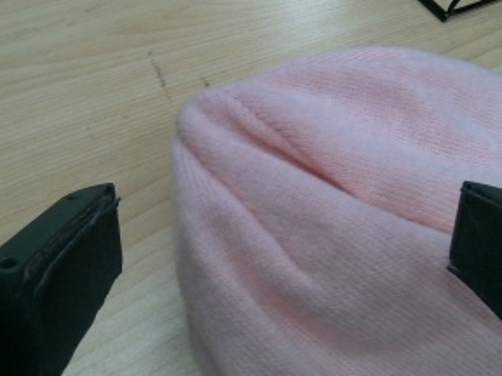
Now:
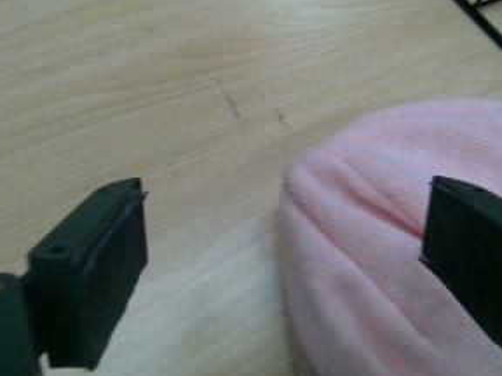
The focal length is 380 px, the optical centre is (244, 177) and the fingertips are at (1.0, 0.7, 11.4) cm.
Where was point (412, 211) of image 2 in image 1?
[302, 144]
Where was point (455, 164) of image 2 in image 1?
[366, 108]
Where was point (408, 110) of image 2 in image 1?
[318, 58]
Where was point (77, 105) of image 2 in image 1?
[6, 76]
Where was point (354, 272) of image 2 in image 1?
[236, 210]
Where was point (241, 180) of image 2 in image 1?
[159, 142]
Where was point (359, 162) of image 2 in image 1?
[251, 98]
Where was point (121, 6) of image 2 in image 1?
out of view
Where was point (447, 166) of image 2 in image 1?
[356, 110]
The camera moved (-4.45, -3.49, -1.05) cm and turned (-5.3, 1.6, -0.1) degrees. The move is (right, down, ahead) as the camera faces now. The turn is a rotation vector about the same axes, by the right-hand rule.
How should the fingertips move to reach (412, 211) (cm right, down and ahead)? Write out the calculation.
Same point in image 1: (302, 144)
Lens distortion: small
With the camera's turn undone = (302, 144) rotated by (5.3, -1.6, 0.1) degrees = (292, 108)
Shift in x = 292 - 412 = -120 px
Pixels from centre = 292 - 244 = 48 px
Depth = (focal length × move right - pixels from centre × move ahead) / shift = (380 × (-4.45) - 48 × (-1.05)) / (-120) = (-1691 - (-50.4)) / (-120) = -1640.6 / (-120) = 13.7 cm
Right of the camera = (x - centre x) × depth / focal length = (412 - 244) × 13.7 / 380 = 6.1 cm
Down from the camera = (y - centre y) × depth / focal length = (211 - 177) × 13.7 / 380 = 1.2 cm
Offset = (right, down, depth) - fingertips = (6.1, 1.2, 13.7) - (1.0, 0.7, 11.4) = (5.1, 0.5, 2.3) cm
Between the fingers? no
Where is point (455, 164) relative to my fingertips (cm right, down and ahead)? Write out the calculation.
Same point in image 1: (366, 108)
Lens distortion: small
With the camera's turn undone = (366, 108) rotated by (5.3, -1.6, 0.1) degrees = (357, 72)
Shift in x = 357 - 455 = -98 px
Pixels from centre = 357 - 244 = 113 px
Depth = (focal length × move right - pixels from centre × move ahead) / shift = (380 × (-4.45) - 113 × (-1.05)) / (-98) = (-1691 - (-118.65)) / (-98) = -1572.35 / (-98) = 16.0 cm
Right of the camera = (x - centre x) × depth / focal length = (455 - 244) × 16.0 / 380 = 8.9 cm
Down from the camera = (y - centre y) × depth / focal length = (164 - 177) × 16.0 / 380 = -0.5 cm
Offset = (right, down, depth) - fingertips = (8.9, -0.5, 16.0) - (1.0, 0.7, 11.4) = (7.9, -1.2, 4.6) cm
Between the fingers? no
